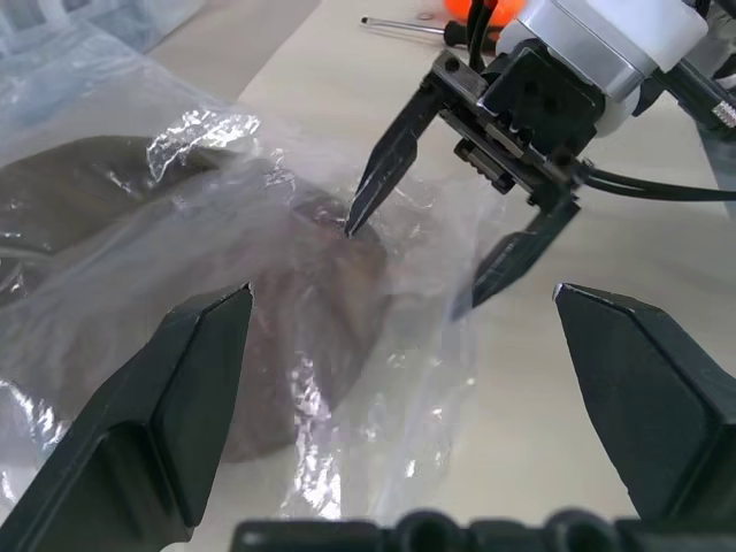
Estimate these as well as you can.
- Is distance camera to the spot at (568,29) smaller than 0.06 metres? Return JSON.
- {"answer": false}
- Let me know the depth of the spot at (460,454). (in metres) Return JSON.
- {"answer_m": 0.172}
- Depth reading at the spot at (635,307), in metres? Return JSON.
- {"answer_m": 0.079}
- Which has more distance from the camera: the spot at (561,178) or the spot at (182,389)? Return JSON.
- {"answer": "spot at (561,178)"}
- For this image, is the spot at (470,152) less than 0.27 metres away from the camera? Return JSON.
- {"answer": true}
- Can you tell how far the spot at (646,322) is from the camera, in metres? Return JSON.
- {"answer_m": 0.074}
